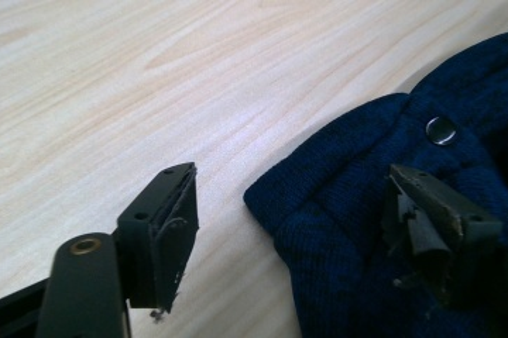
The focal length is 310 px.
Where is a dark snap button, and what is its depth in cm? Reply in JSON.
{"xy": [439, 130], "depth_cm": 10.5}
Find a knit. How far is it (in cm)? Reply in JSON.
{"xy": [360, 204], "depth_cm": 9.3}
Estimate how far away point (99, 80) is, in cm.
14.8
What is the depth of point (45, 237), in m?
0.121
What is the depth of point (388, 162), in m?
0.100
